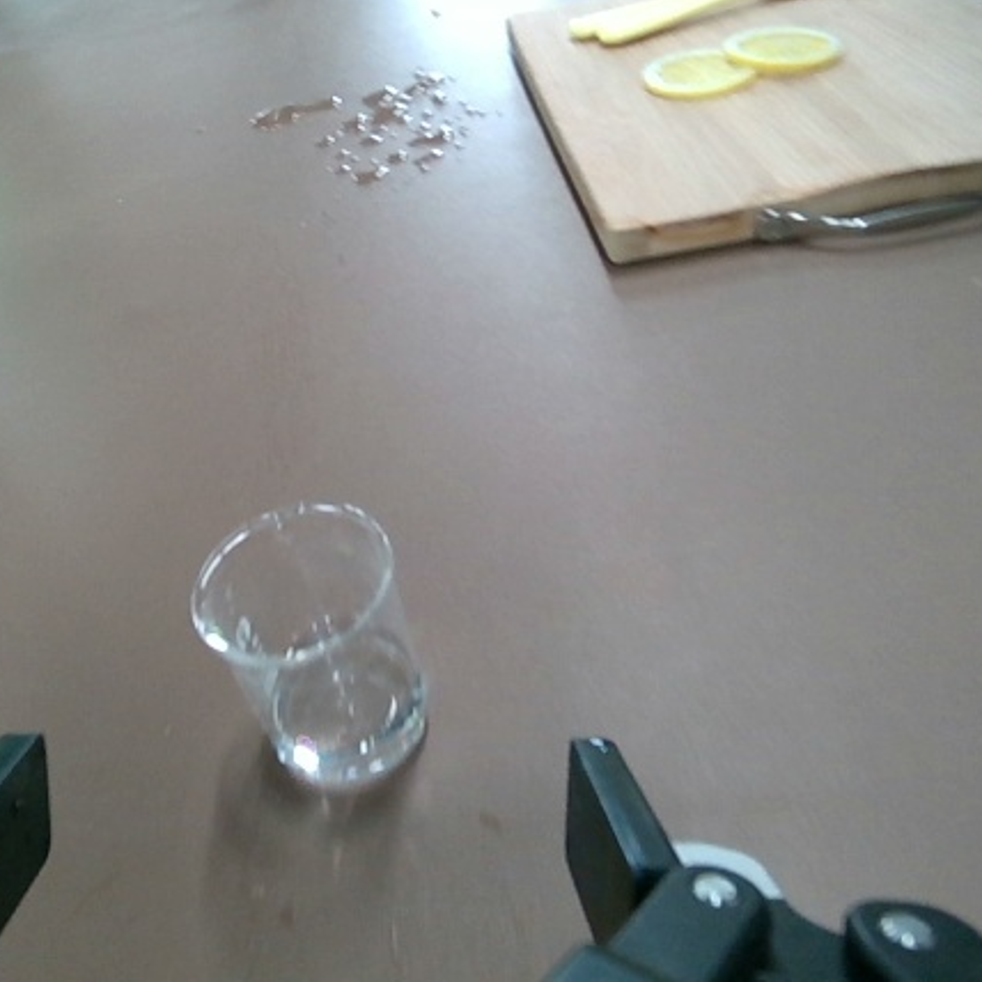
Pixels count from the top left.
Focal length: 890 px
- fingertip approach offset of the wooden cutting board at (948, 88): 26.2 centimetres.
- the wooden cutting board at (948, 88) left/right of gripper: Right.
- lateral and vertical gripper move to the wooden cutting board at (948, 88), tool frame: 27.7 centimetres right, 19.0 centimetres up.
